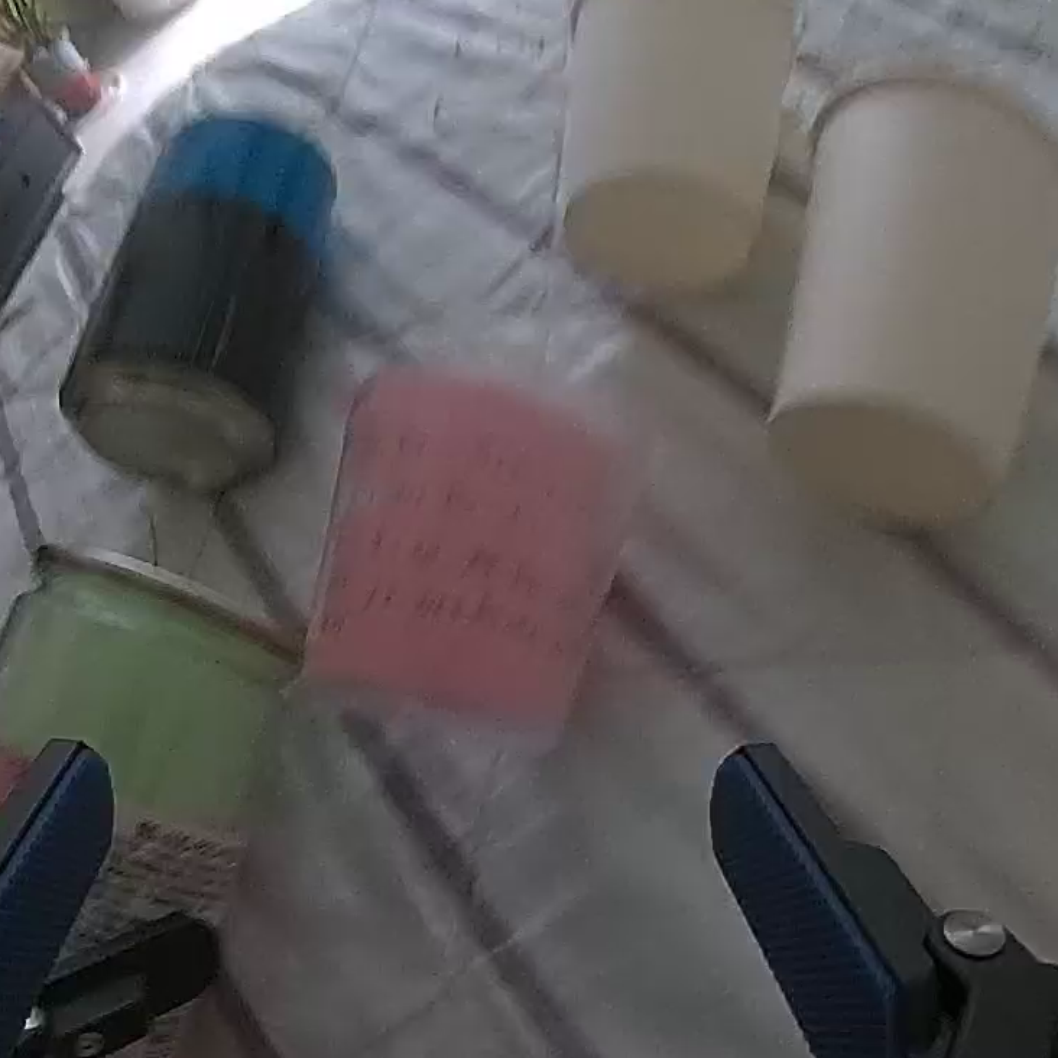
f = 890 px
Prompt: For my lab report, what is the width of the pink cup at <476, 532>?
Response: Around 5.7 cm.

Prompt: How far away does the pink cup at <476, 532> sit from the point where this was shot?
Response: Around 16.5 cm.

